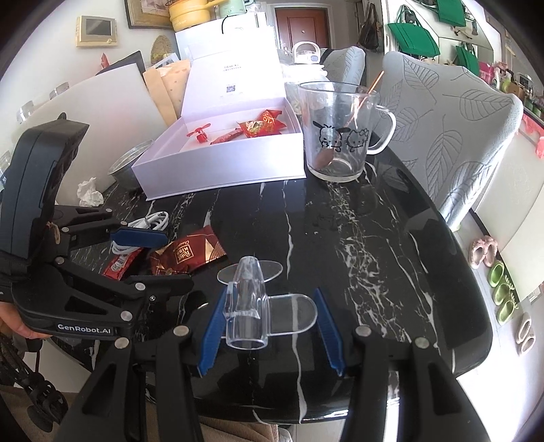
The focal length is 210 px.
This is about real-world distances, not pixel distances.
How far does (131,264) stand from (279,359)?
0.178 meters

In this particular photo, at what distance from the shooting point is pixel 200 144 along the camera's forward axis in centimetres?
36.0

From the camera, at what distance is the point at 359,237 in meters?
0.178

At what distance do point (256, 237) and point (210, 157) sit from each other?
110 millimetres

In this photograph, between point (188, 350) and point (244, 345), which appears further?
point (244, 345)

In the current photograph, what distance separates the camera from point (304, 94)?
168 millimetres

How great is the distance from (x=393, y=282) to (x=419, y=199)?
130 mm

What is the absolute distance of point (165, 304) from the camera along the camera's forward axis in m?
0.155

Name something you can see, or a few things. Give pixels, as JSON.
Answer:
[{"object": "glass mug", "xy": [335, 133]}, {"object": "clear acrylic stand", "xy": [252, 303]}]

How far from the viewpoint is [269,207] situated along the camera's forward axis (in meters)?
0.218

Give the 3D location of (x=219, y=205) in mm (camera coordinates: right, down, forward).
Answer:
(-58, -34, 231)

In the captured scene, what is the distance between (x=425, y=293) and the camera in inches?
5.19

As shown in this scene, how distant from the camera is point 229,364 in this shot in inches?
4.74

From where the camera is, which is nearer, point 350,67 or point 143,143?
point 143,143

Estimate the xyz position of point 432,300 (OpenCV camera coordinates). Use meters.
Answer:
(0.132, 0.053, 0.126)

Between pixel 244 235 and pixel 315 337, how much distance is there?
112mm

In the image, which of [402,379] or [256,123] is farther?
[256,123]

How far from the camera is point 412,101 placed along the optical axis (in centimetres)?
33.5
